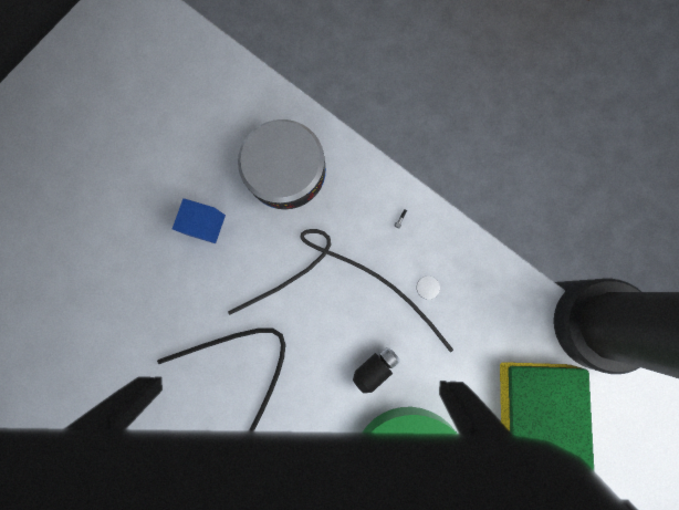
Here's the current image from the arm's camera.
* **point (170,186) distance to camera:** 375 millimetres.
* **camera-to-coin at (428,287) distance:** 354 millimetres.
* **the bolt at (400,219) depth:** 359 millimetres.
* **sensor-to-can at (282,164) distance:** 338 millimetres.
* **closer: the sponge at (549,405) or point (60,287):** The sponge at (549,405).
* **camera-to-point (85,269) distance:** 366 millimetres.
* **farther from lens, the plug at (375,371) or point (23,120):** Point (23,120).
